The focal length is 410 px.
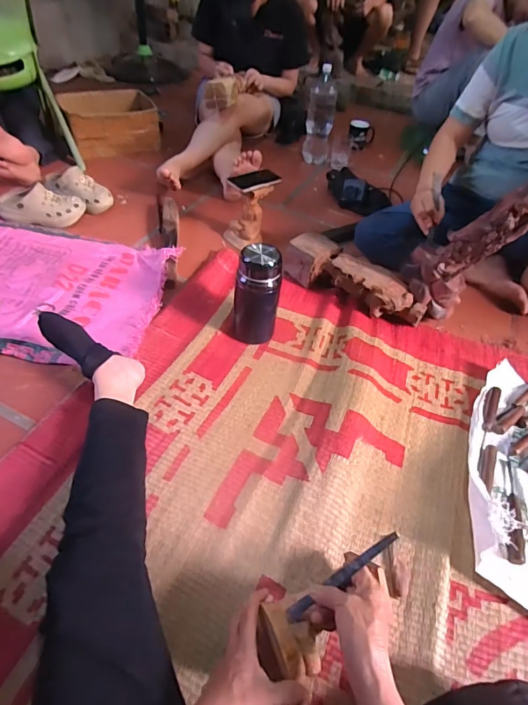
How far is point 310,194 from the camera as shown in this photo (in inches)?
56.94

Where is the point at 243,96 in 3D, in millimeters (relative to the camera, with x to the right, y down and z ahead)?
(-72, -908, 1461)

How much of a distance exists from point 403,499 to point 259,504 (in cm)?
25.2

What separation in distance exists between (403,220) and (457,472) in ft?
2.075

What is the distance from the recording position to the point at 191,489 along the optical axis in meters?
0.693

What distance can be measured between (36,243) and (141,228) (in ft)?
0.932

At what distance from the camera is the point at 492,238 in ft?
2.775

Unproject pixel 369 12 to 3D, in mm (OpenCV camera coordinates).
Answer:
(504, -1621, 1960)

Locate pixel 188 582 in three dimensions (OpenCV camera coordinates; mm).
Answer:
(-110, 331, 592)

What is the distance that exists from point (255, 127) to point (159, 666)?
1.692 m

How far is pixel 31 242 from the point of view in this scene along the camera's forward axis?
1112mm

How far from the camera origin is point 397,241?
1065 millimetres

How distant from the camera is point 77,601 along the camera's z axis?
44.8cm

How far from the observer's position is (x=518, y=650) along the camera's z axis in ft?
1.864

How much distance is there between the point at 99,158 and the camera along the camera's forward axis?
1457 mm

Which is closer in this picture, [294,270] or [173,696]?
[173,696]

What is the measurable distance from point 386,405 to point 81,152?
1.323m

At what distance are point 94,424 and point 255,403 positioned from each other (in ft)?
0.987

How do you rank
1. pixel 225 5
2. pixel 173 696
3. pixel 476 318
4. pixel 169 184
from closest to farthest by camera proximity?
pixel 173 696
pixel 476 318
pixel 169 184
pixel 225 5

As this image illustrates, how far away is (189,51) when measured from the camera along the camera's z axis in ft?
7.299

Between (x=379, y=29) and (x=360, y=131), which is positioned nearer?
(x=360, y=131)

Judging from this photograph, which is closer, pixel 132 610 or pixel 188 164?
pixel 132 610

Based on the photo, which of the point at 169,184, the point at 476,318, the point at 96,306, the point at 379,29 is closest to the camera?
the point at 96,306
